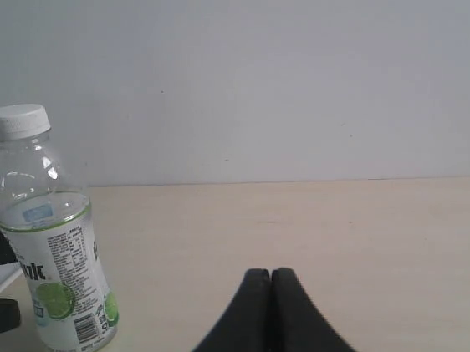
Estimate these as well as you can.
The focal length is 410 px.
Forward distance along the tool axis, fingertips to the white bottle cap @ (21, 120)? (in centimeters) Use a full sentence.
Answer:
Ignoring sideways offset, the white bottle cap @ (21, 120) is ahead of the fingertips along the gripper's axis by 18.4 centimeters.
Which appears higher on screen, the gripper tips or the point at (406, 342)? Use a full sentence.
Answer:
The gripper tips are higher in the frame.
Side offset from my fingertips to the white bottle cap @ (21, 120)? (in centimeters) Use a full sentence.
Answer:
I need to move sideways to line up with the white bottle cap @ (21, 120), and the move is 16.8 centimeters to the left.
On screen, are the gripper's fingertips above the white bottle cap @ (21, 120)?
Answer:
No.
